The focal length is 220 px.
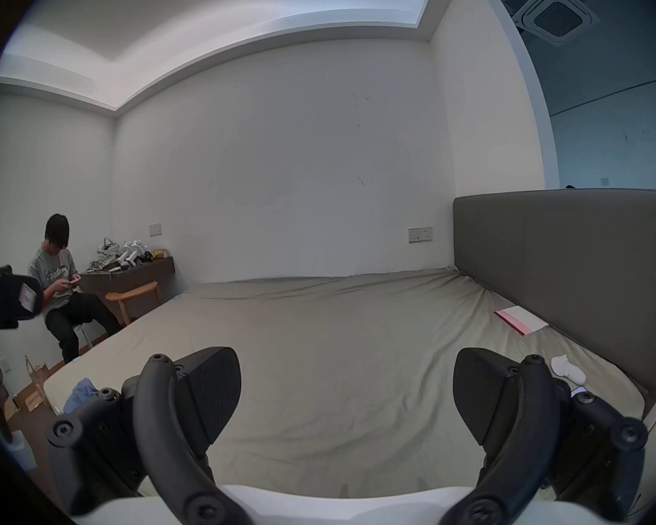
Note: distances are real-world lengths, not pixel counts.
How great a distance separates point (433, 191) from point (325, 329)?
116.3 cm

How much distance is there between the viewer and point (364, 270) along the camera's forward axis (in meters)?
1.545

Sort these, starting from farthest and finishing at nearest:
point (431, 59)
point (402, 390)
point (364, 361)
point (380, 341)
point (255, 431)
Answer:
point (431, 59) → point (380, 341) → point (364, 361) → point (402, 390) → point (255, 431)

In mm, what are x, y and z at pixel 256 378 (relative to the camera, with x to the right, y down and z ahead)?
(-223, 355, 615)

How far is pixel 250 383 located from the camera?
0.591 meters

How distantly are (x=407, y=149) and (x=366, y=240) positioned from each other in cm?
69.7

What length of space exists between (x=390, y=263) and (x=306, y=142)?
1022 millimetres

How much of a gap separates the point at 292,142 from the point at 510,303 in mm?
1612

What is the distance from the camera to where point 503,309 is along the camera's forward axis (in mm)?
763

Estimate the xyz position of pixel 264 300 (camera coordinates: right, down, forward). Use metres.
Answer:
(-0.362, 0.218, 1.240)

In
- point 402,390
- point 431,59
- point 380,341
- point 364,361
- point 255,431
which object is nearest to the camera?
point 255,431

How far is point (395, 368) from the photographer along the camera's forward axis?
23.61 inches

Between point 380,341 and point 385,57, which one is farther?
point 385,57

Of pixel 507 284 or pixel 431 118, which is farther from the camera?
pixel 431 118

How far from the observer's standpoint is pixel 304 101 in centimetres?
131.9

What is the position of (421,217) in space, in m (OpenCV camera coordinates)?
(0.640, -0.305, 1.426)

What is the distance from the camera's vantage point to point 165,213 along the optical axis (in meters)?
1.598

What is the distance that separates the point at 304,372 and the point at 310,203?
1.121m

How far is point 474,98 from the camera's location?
85.4 centimetres

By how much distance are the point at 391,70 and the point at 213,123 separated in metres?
1.431

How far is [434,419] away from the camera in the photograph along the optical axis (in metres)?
0.389

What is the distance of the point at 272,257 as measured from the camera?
1585 mm

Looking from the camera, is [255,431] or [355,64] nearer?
[255,431]
